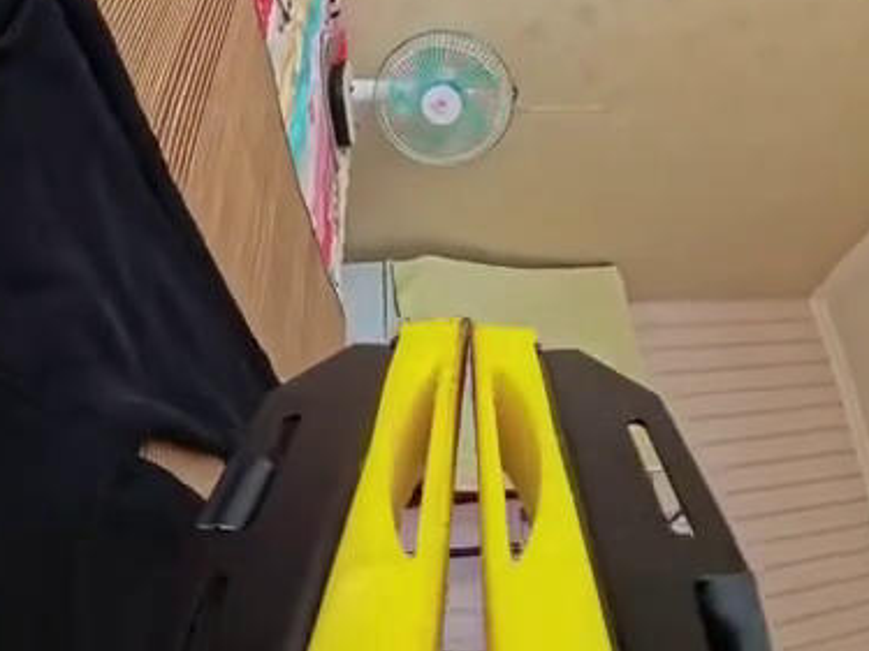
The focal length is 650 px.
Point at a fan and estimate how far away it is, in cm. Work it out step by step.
Location: (441, 98)
Edges: (394, 49), (493, 147)
Size in pixels = √((493 − 394)² + (147 − 49)²) = 139 px
Real size ≈ 44.7 cm
Depth = focal length × real size / size in pixels = 650 × 44.7 / 139 = 209.0 cm
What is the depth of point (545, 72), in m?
2.35
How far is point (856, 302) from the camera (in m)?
3.62
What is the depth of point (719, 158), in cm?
279.9
